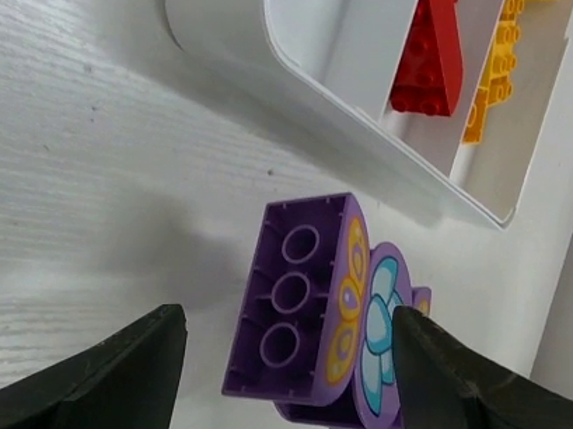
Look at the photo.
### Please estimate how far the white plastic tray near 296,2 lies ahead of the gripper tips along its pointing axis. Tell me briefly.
Looks like 11.9 centimetres.

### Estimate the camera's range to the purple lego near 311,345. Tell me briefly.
Maybe 15.0 centimetres.

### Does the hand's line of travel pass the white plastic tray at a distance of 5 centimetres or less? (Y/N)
Y

